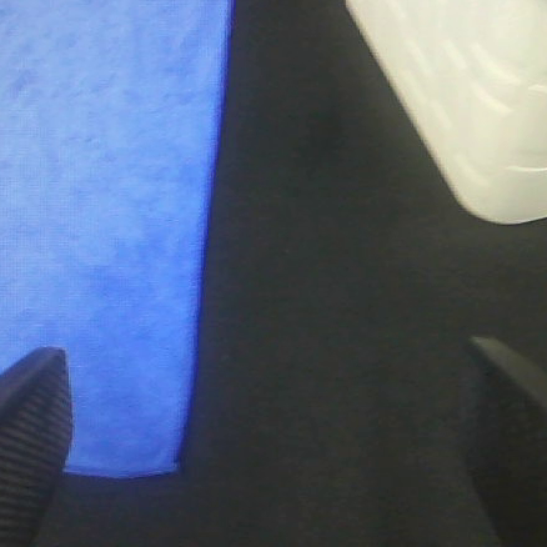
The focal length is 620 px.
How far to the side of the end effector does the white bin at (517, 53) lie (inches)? right by 5.0 in
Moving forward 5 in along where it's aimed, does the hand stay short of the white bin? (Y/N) Y
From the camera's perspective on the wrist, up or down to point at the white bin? up
